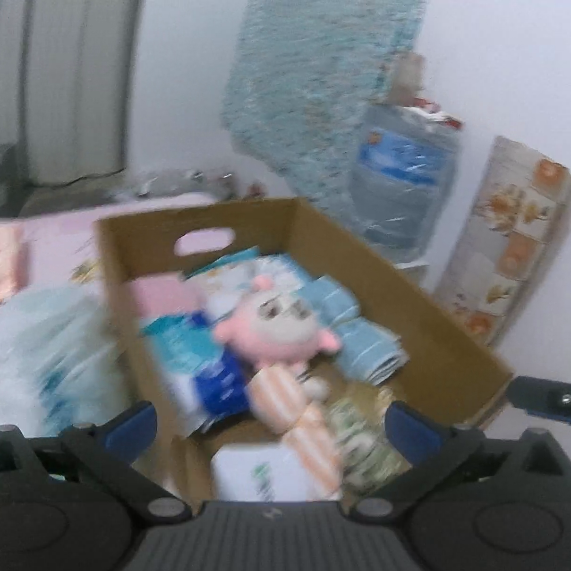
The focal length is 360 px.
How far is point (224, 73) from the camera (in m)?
1.710
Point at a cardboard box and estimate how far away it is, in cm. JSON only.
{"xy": [428, 306], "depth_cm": 35.1}
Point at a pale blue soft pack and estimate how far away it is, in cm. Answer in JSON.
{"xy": [41, 349], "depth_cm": 21.7}
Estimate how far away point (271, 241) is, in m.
0.523
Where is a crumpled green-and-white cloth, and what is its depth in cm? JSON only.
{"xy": [357, 439], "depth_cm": 26.5}
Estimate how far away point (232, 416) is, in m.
0.331
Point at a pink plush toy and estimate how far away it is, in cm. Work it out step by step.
Position in the image: (277, 325)
Edge pixels: (256, 368), (302, 300)
Size in pixels = √((302 - 256)² + (368 - 300)²) = 82 px
Real size ≈ 8.6 cm
Depth = focal length · real size / size in pixels = 360 · 8.6 / 82 = 37.8 cm
